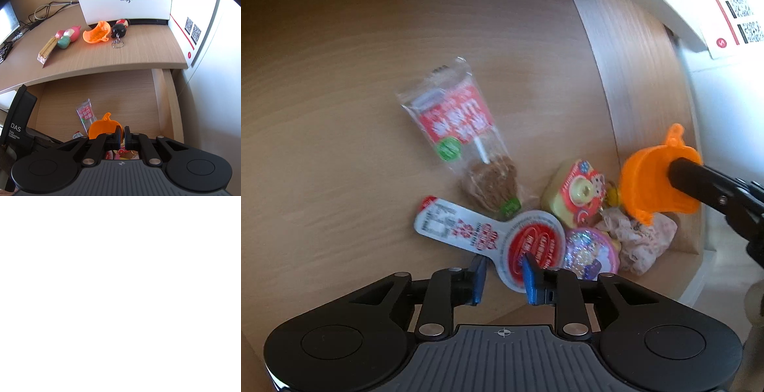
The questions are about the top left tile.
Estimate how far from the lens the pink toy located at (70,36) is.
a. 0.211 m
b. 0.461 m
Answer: a. 0.211 m
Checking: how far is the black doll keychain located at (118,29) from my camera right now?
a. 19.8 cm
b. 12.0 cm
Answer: a. 19.8 cm
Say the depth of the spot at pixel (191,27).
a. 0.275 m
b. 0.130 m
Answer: b. 0.130 m
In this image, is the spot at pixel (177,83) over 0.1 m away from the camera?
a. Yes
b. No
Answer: a. Yes
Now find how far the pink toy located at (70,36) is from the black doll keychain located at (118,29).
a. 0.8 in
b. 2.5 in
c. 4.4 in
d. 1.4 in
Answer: c. 4.4 in
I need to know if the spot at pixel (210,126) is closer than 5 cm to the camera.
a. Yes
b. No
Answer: b. No
